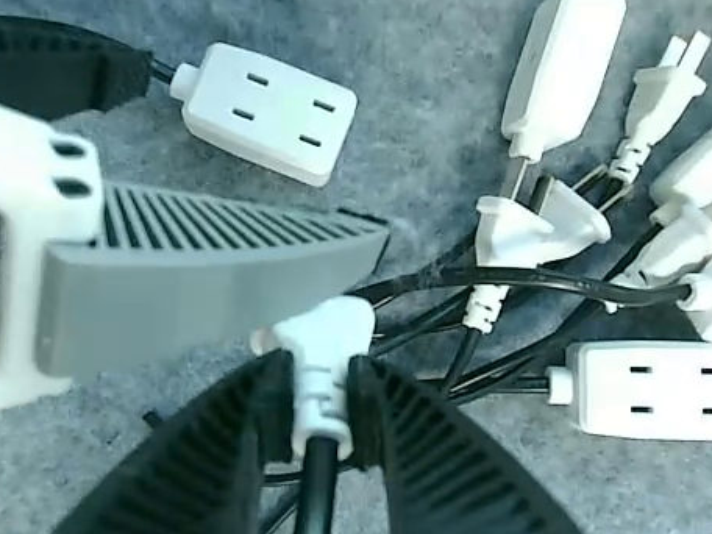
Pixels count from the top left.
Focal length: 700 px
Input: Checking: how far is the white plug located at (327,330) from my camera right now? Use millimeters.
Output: 137 mm
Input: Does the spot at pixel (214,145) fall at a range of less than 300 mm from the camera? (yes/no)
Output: yes
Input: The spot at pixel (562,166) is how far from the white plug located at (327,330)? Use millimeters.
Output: 134 mm
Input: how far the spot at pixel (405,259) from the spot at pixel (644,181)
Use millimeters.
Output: 84 mm
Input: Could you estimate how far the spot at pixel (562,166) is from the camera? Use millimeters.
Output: 236 mm
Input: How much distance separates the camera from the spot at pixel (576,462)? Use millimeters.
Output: 236 mm
